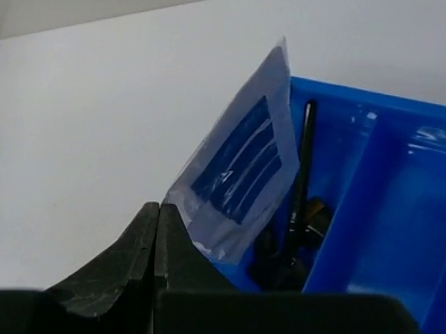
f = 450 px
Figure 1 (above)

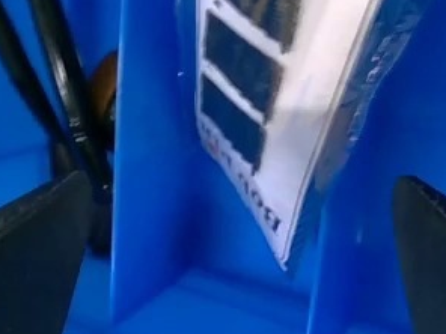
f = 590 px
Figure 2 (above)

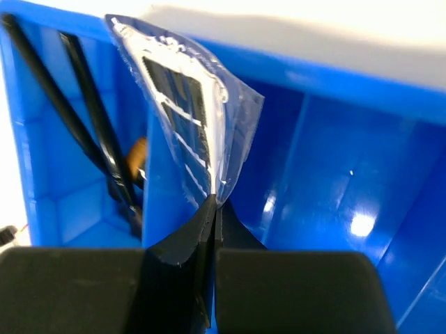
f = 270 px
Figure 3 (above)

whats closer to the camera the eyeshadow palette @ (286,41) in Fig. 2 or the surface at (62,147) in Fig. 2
That would be the eyeshadow palette @ (286,41) in Fig. 2.
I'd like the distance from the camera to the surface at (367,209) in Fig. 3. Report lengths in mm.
Its depth is about 189 millimetres.
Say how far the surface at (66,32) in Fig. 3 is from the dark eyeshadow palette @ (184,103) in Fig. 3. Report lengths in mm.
About 91 millimetres, straight-line.
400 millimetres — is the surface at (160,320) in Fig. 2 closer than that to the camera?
yes
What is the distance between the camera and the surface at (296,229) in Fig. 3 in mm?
Depth: 215 millimetres.
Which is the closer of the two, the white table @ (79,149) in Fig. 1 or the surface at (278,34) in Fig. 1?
The nearer one is the surface at (278,34) in Fig. 1.
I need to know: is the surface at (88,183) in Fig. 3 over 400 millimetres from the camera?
no
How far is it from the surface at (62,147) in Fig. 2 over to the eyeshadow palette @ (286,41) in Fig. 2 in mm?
I'd say 160 millimetres.
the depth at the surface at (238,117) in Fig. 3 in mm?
The depth is 115 millimetres.
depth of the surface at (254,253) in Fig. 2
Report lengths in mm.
It's about 273 millimetres away.
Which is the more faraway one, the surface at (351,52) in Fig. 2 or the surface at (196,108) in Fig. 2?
The surface at (196,108) in Fig. 2 is farther.
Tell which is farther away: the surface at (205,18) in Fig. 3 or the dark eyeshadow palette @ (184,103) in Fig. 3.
The surface at (205,18) in Fig. 3.
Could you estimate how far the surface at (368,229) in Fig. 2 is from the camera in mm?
Roughly 244 millimetres.
